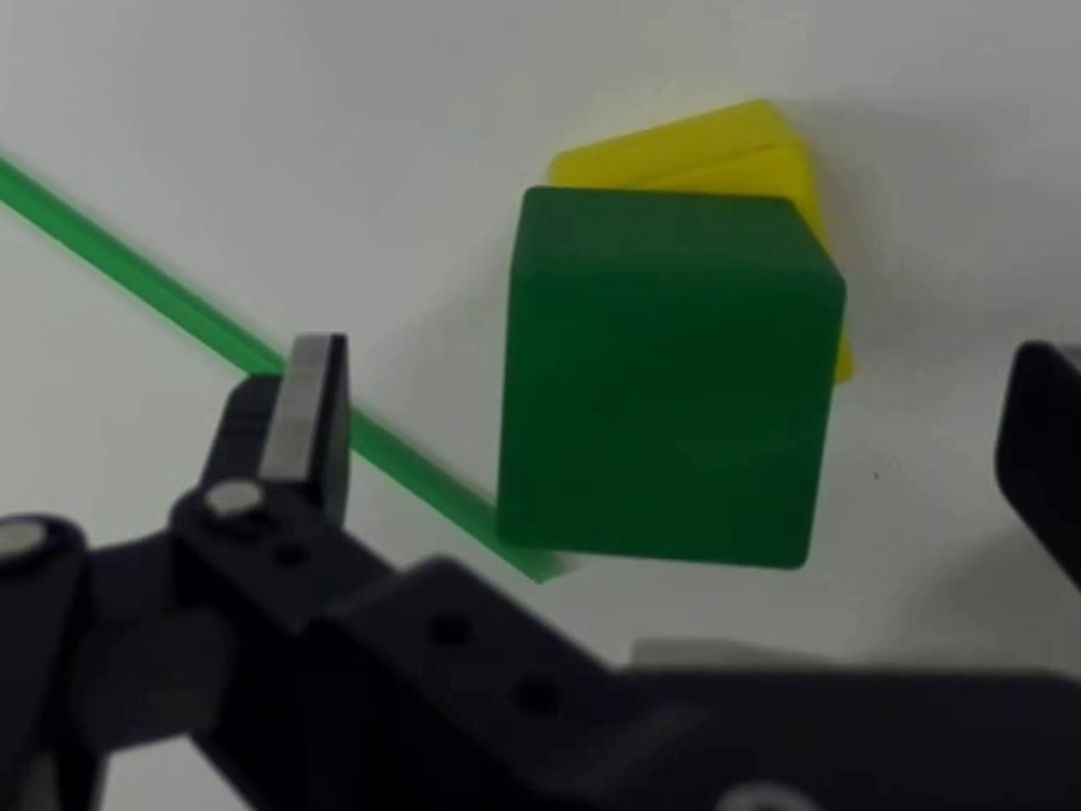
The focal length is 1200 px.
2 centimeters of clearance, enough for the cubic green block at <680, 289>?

no

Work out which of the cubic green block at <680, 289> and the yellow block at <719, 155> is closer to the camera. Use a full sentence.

Between the cubic green block at <680, 289> and the yellow block at <719, 155>, the one more in the foreground is the cubic green block.

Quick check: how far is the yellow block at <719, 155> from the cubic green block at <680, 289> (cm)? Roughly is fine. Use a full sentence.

The vector from the yellow block at <719, 155> to the cubic green block at <680, 289> has a length of 6 centimeters.

